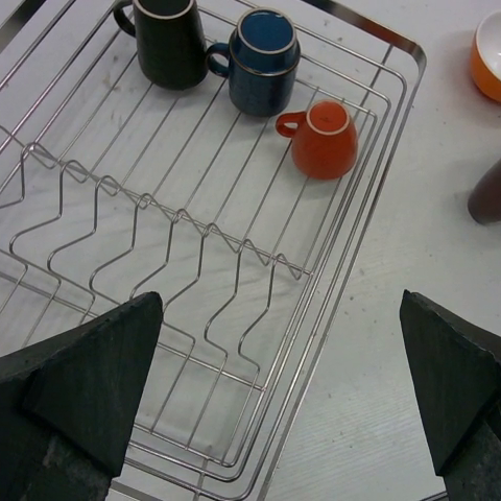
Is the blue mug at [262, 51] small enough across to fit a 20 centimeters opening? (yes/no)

Yes

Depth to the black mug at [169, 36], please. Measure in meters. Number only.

0.340

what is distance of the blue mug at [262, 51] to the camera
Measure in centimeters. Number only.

33.3

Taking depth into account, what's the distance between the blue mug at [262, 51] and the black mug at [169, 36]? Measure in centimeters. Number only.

8.1

